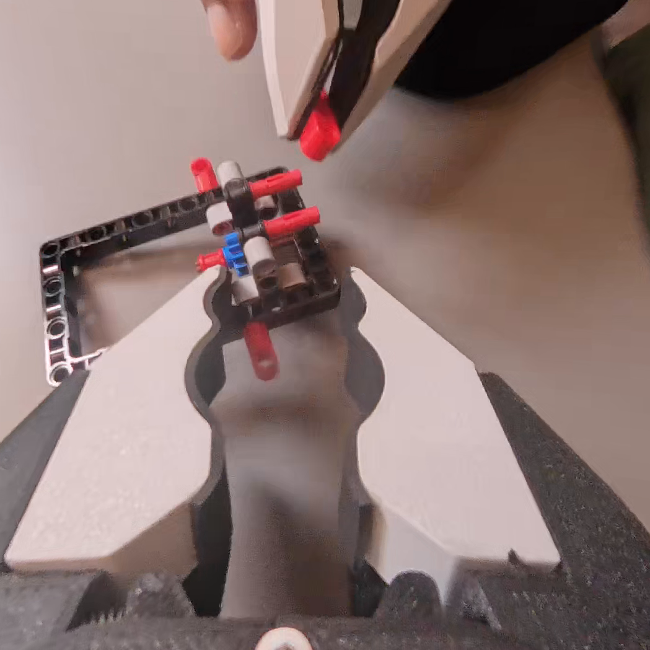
- the spot at pixel x=412, y=215 depth from viewpoint: 0.204 m
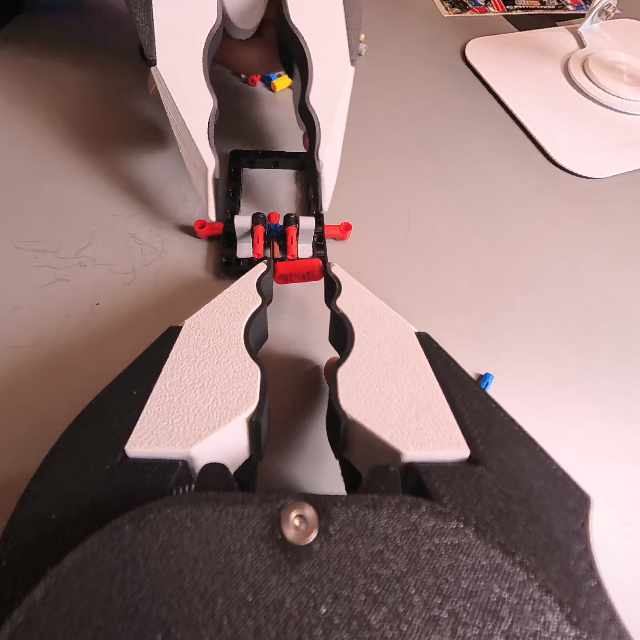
- the spot at pixel x=102, y=35 depth from viewpoint: 0.227 m
